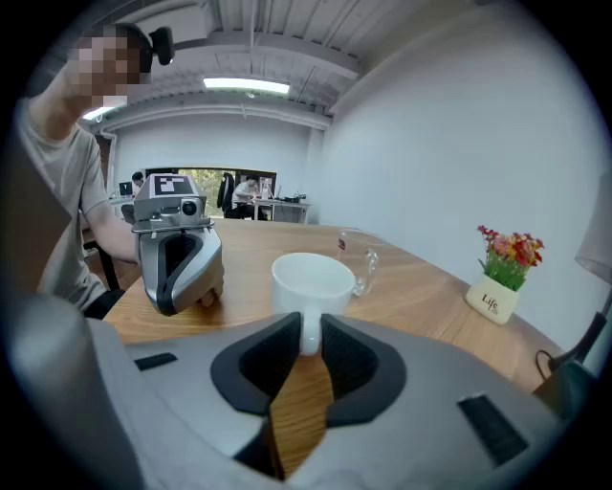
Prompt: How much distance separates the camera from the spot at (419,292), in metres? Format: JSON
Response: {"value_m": 0.254}

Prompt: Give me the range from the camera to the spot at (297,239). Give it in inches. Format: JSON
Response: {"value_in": 18.6}

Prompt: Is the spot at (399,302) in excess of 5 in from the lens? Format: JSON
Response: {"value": true}

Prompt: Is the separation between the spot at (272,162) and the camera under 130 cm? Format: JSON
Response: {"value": false}

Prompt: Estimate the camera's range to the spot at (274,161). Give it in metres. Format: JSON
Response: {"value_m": 2.641}

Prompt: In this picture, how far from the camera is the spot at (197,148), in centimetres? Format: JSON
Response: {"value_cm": 215.5}

